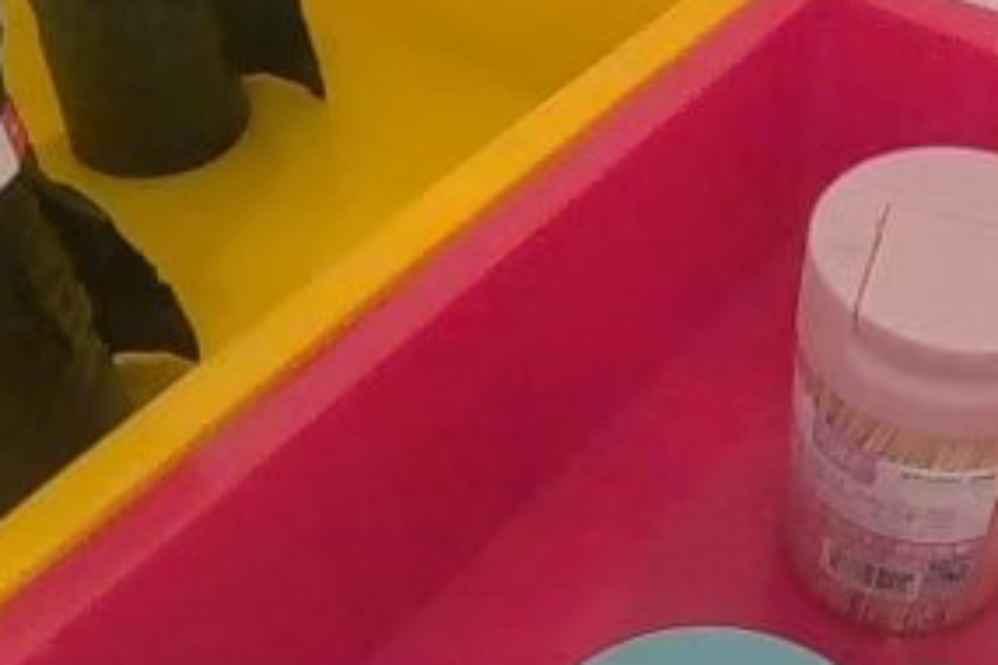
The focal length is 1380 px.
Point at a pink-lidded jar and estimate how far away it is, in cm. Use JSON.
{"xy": [954, 267], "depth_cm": 21.7}
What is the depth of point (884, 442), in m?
0.226
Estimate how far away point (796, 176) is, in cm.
32.2
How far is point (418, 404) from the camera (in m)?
0.235
